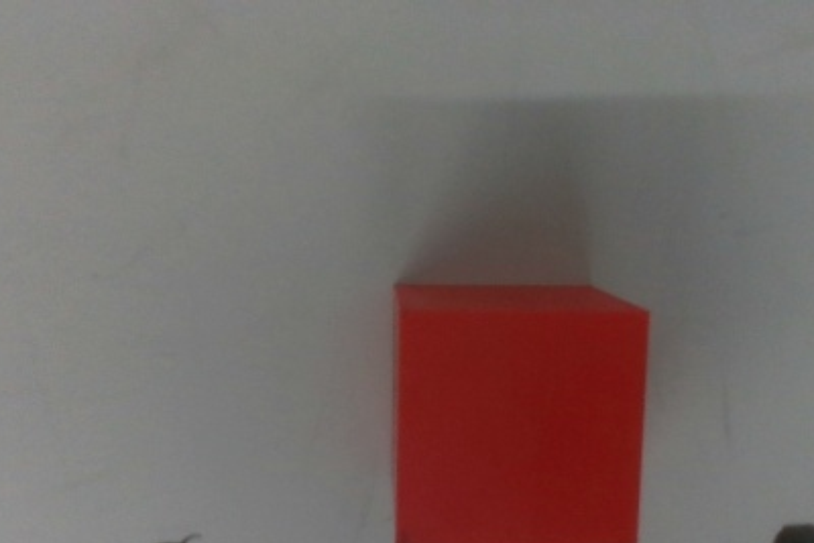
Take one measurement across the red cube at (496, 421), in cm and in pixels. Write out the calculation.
Actual size ≈ 4.7 cm
Endpoints: (395, 421), (644, 421)
Size in the image = 644 - 395 = 249 px
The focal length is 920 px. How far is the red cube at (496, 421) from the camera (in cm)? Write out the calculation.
Depth = focal length · actual size / size in the image = 920 · 4.7 / 249 = 17.4 cm
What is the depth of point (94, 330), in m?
0.217
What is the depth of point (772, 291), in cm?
23.0
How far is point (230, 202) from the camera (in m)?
0.215
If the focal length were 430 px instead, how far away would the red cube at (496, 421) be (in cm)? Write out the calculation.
Depth = focal length · actual size / size in the image = 430 · 4.7 / 249 = 8.1 cm
